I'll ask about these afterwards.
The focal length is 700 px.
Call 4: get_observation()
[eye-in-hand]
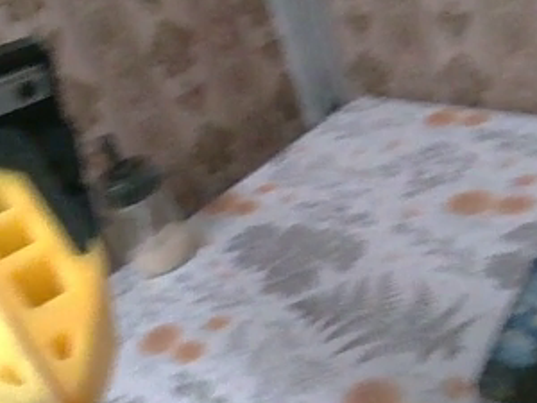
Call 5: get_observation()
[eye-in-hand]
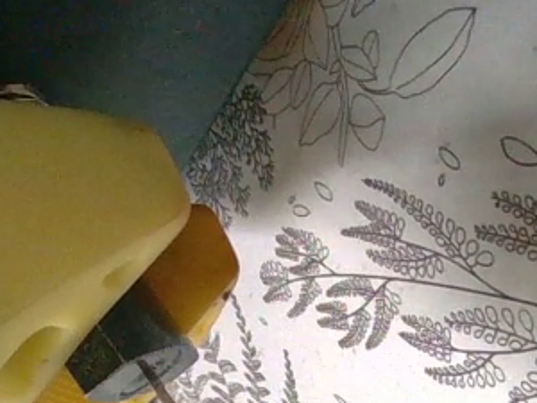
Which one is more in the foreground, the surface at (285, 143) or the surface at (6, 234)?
The surface at (6, 234)
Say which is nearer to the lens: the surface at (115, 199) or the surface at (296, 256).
The surface at (115, 199)
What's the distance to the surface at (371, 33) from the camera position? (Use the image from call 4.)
34.5 in
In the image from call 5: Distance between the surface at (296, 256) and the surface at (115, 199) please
2.8 in
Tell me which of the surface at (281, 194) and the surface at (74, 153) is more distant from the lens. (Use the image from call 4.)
The surface at (281, 194)
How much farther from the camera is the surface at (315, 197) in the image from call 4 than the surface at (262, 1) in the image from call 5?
24.9 in
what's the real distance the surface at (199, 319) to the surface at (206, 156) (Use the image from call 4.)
12.3 in
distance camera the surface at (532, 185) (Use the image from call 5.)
3.8 in
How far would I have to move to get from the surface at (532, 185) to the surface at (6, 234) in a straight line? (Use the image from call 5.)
2.7 in
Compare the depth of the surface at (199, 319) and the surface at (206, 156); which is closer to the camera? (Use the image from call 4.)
The surface at (199, 319)
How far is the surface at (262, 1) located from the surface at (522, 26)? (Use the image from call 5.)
1.6 in
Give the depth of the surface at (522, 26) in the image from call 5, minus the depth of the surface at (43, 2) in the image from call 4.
-25.0 in
